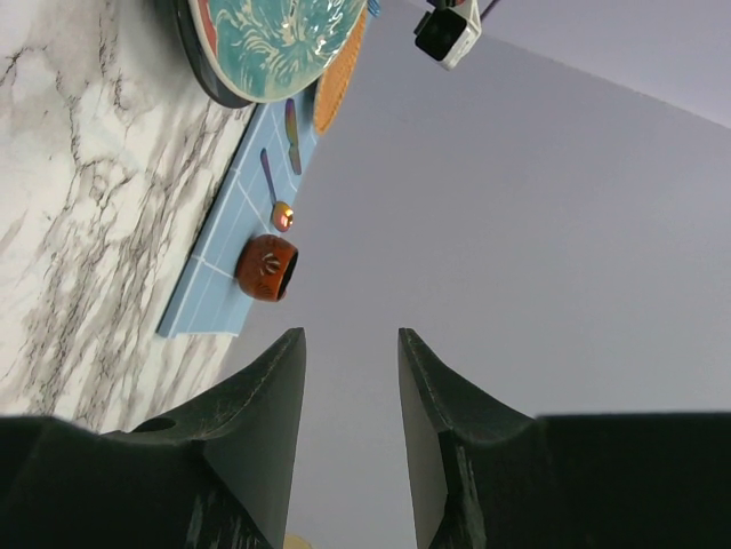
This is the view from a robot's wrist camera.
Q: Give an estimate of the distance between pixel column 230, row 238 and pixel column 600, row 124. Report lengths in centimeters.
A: 67.6 cm
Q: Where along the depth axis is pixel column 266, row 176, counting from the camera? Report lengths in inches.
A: 20.2 in
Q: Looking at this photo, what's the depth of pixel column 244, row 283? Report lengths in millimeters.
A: 536 mm
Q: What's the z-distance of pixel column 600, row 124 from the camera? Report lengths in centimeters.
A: 78.3 cm
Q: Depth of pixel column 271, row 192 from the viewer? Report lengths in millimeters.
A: 561 mm
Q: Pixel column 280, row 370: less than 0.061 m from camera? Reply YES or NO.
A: NO
